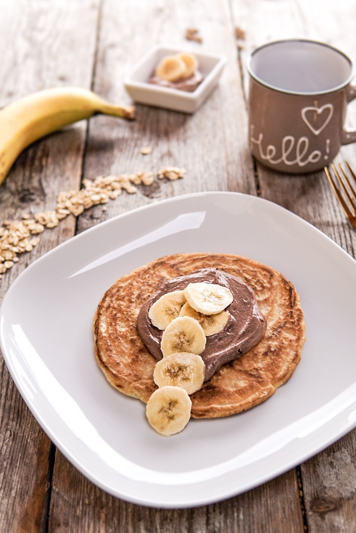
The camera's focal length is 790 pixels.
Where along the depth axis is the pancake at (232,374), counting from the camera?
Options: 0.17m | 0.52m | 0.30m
0.52m

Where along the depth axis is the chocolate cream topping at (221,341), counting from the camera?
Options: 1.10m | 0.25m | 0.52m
0.52m

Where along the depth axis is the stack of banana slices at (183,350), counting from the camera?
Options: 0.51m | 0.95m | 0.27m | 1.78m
0.51m

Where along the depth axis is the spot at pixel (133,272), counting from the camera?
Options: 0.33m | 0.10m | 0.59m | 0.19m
0.59m

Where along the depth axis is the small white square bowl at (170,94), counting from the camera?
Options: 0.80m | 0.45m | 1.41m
0.80m

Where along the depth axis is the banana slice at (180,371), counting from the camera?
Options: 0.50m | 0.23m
0.50m

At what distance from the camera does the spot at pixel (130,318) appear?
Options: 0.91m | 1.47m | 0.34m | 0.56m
0.56m

